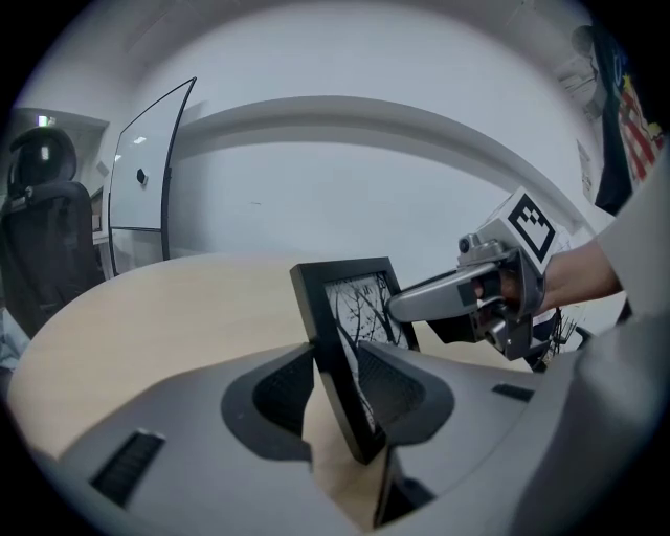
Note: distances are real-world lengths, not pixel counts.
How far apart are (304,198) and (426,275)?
0.706 m

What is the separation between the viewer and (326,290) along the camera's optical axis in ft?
0.343

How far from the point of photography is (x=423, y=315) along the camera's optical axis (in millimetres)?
126

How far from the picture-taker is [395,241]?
698 mm

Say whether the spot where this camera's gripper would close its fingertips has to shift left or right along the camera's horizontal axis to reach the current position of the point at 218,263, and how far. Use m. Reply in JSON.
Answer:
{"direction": "left", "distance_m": 0.426}

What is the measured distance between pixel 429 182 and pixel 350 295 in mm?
771

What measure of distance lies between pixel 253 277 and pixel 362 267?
1.284ft

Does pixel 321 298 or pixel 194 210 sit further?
pixel 194 210

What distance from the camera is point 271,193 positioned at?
0.709 meters

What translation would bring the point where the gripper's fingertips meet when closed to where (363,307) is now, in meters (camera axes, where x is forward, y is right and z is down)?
(0.010, 0.016, -0.022)

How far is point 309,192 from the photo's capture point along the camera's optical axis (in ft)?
2.260

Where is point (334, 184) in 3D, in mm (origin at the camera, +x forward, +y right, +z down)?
(667, 4, -377)

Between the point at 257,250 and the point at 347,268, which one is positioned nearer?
the point at 347,268

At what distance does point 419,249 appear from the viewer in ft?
2.271

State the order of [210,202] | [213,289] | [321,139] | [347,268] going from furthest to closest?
[210,202] → [321,139] → [213,289] → [347,268]

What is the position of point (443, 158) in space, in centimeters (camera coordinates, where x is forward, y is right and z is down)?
(56.6, 51.6, -51.5)

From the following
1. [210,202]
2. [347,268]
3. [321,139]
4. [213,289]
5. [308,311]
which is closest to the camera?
[308,311]

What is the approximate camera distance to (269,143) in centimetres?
63.7

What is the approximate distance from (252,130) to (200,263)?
2.381 feet

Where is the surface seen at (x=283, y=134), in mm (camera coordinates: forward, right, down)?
(619, -248, -655)

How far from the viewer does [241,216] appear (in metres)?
0.759

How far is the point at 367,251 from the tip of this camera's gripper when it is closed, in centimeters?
65.0

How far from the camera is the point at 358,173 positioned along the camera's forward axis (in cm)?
64.0

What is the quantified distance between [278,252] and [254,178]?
16.14 inches

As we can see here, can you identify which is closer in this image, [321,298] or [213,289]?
[321,298]

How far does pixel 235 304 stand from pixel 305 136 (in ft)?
2.532
